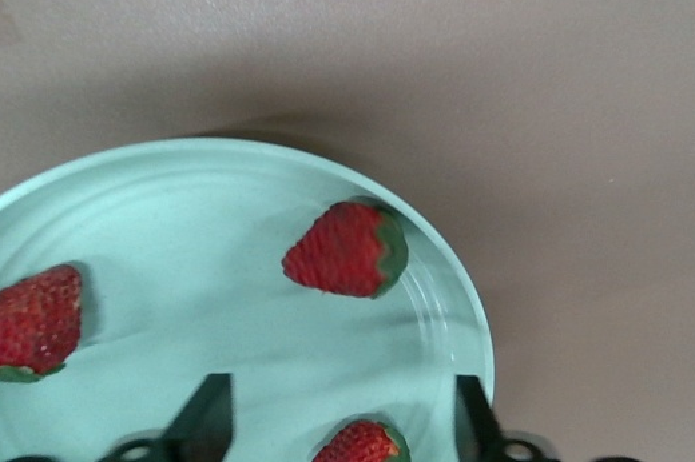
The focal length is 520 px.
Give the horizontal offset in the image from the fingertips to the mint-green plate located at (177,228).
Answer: left: 5.7 cm
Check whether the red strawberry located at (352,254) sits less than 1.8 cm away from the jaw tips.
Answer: no
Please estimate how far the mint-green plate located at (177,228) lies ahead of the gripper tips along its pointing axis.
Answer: 1.6 cm
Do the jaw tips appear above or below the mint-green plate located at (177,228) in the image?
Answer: below
